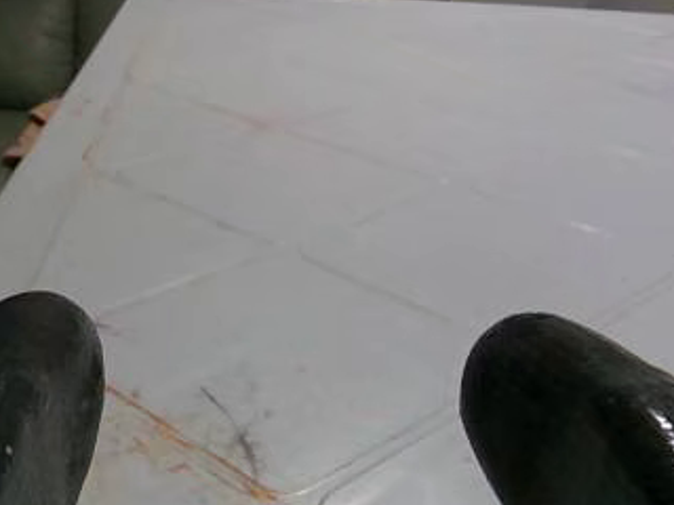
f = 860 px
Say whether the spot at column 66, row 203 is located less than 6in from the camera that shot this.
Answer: Nope.
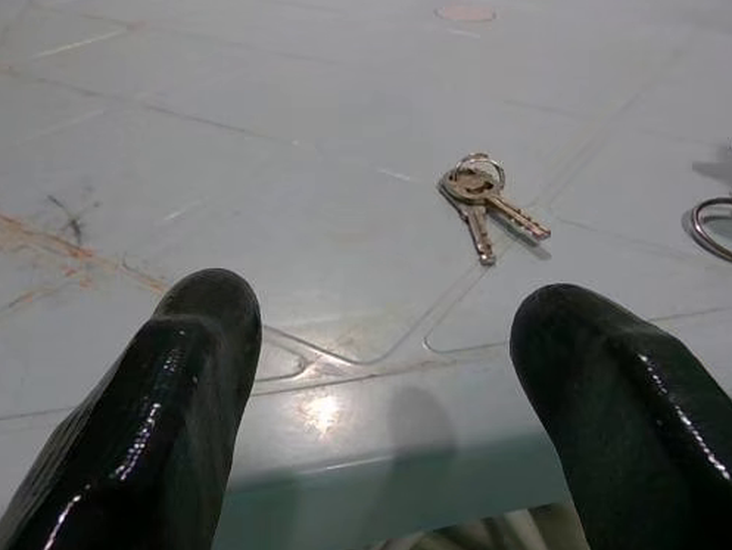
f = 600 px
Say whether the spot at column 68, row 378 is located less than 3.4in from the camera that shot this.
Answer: Nope.
